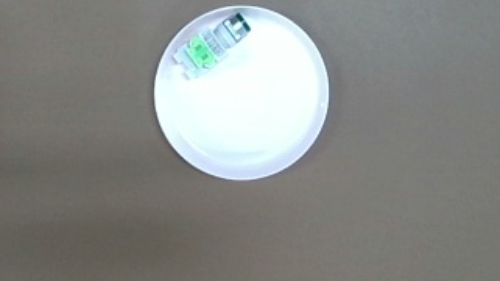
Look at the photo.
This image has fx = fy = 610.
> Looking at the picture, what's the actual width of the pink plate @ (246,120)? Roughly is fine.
19 cm
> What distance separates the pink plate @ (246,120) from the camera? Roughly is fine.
66 cm
